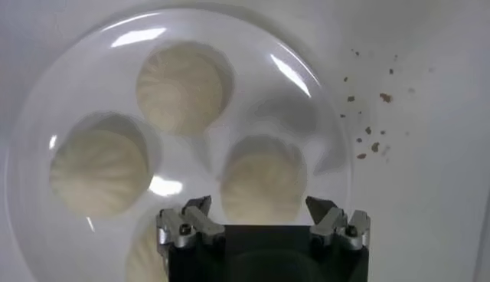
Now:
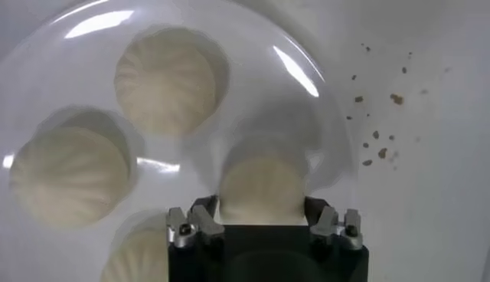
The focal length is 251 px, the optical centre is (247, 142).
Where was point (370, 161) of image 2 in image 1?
[364, 154]
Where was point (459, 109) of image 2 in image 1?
[445, 105]
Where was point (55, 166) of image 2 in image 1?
[88, 162]
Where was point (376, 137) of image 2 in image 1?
[368, 132]
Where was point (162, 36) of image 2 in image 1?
[175, 49]
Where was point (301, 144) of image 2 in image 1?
[299, 140]
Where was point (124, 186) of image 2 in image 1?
[144, 180]
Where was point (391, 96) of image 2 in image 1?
[381, 95]
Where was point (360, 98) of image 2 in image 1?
[352, 97]
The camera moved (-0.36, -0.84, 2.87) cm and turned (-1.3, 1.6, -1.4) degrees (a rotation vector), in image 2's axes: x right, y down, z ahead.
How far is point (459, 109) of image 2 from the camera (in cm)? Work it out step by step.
In image 1: (445, 105)
Lens distortion: small
Without the rotation = (445, 105) rotated by (1.3, -1.6, 1.4) degrees = (435, 105)
Disparity in x = 435 − 459 = -24 px
Pixels from centre = 435 − 247 = 188 px
Depth = (focal length × move right − pixels from centre × move ahead) ÷ disparity = (251 × (-0.36) − 188 × 2.87) ÷ (-24) = (-90.36 − 539.56) ÷ (-24) = -629.92 ÷ (-24) = 26.2 cm
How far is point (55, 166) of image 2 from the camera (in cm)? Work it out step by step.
In image 1: (88, 162)
Lens distortion: small
Without the rotation = (88, 162) rotated by (1.3, -1.6, 1.4) degrees = (78, 153)
Disparity in x = 78 − 55 = 23 px
Pixels from centre = 78 − 247 = -169 px
Depth = (focal length × move right − pixels from centre × move ahead) ÷ disparity = (251 × (-0.36) − (-169) × 2.87) ÷ 23 = (-90.36 − (-485.03)) ÷ 23 = 394.67 ÷ 23 = 17.2 cm
